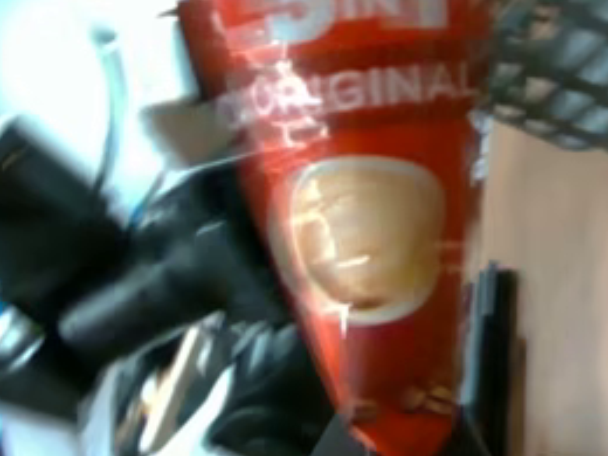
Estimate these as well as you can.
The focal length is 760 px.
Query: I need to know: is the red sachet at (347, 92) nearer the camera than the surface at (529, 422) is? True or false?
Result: True
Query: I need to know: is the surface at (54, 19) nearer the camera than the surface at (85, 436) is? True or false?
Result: False
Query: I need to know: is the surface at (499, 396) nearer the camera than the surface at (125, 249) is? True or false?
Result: False
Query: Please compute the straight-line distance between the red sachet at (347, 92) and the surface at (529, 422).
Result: 407 millimeters
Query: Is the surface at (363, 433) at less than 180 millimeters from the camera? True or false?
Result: True
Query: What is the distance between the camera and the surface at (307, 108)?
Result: 70 millimeters
